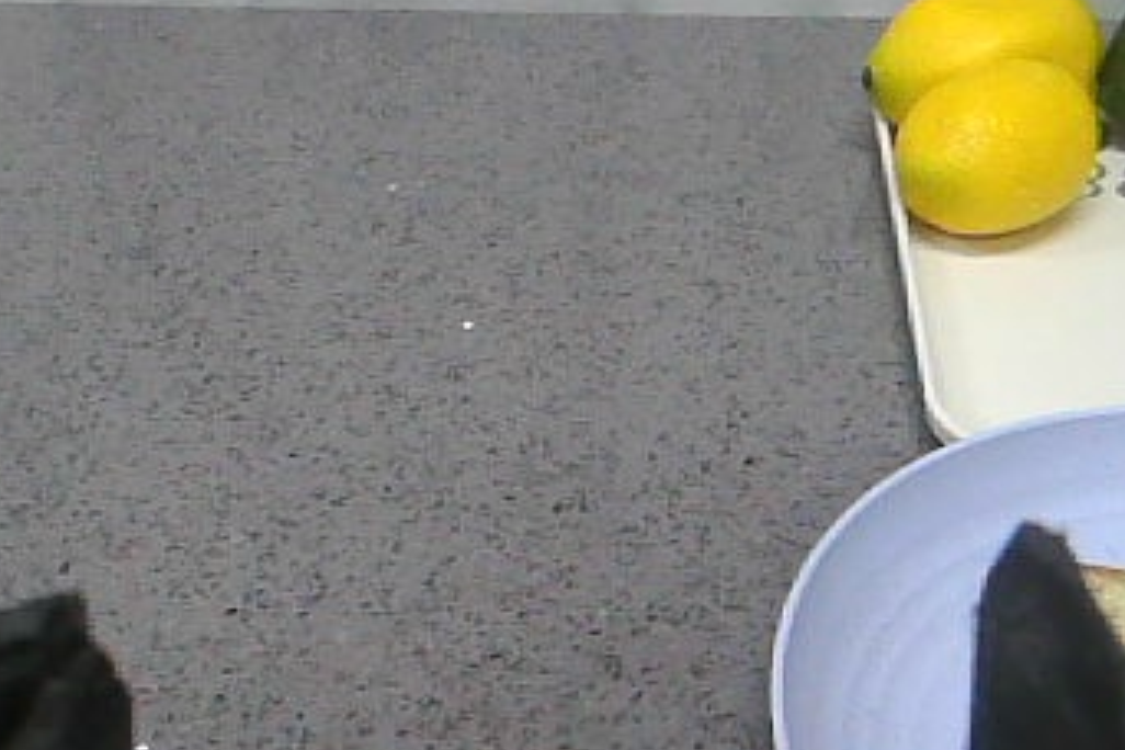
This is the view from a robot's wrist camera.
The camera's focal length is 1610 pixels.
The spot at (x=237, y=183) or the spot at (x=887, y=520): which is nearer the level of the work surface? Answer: the spot at (x=237, y=183)
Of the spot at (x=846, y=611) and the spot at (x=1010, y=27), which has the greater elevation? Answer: the spot at (x=1010, y=27)
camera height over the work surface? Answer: about 26.8 cm
